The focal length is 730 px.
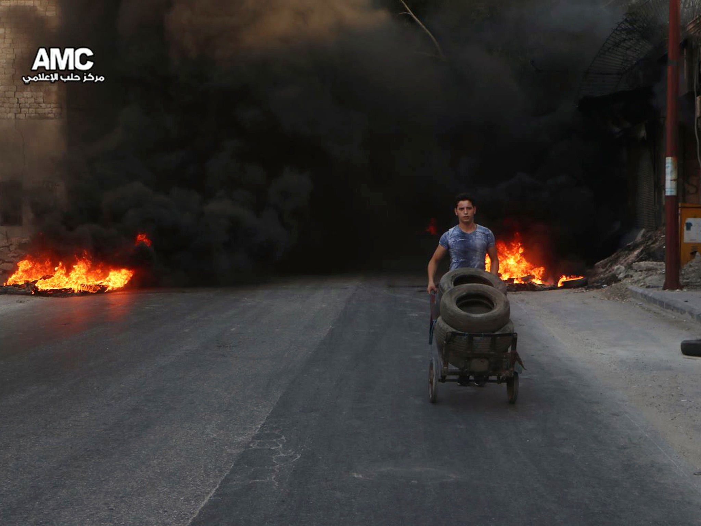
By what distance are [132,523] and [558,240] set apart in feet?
59.8

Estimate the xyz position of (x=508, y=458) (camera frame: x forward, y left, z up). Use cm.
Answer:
(466, -101, -125)

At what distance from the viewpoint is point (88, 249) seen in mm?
17375

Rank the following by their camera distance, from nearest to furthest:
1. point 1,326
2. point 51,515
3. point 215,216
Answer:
point 51,515 < point 1,326 < point 215,216

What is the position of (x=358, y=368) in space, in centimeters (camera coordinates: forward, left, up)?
(754, -8, -108)

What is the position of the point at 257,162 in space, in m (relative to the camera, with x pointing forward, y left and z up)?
(22.17, 2.82, 3.03)

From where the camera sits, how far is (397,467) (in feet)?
14.7

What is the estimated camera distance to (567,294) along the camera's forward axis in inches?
573

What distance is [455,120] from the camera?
84.7 ft

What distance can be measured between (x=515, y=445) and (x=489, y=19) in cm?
2394

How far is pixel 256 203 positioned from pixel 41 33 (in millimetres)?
8664

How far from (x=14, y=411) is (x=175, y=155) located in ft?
54.4

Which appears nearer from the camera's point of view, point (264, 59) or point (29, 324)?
point (29, 324)

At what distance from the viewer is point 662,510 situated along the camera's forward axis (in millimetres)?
3826

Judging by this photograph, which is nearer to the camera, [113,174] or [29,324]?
[29,324]

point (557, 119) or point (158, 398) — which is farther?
point (557, 119)

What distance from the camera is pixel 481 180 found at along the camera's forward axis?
965 inches

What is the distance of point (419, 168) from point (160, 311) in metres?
16.4

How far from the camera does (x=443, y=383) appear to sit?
696 centimetres

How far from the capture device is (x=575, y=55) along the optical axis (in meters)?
23.5

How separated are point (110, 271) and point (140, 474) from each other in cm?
1404

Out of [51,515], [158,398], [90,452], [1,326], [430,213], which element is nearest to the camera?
[51,515]

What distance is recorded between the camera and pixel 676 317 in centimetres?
1112
